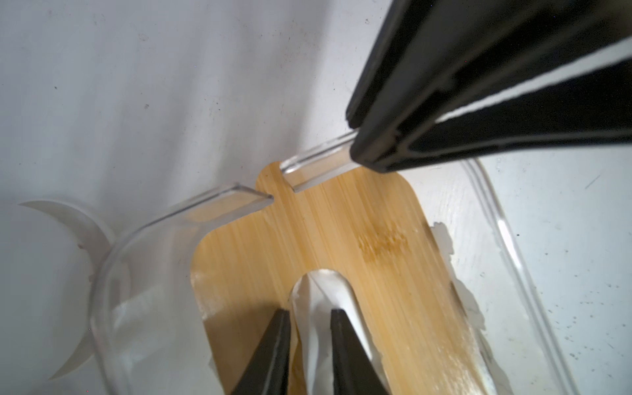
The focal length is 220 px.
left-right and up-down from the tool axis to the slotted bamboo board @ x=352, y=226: right by 1.8 centimeters, then up by 3.0 centimeters
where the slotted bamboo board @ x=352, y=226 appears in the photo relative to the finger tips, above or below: above
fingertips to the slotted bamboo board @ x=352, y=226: 4.1 centimeters
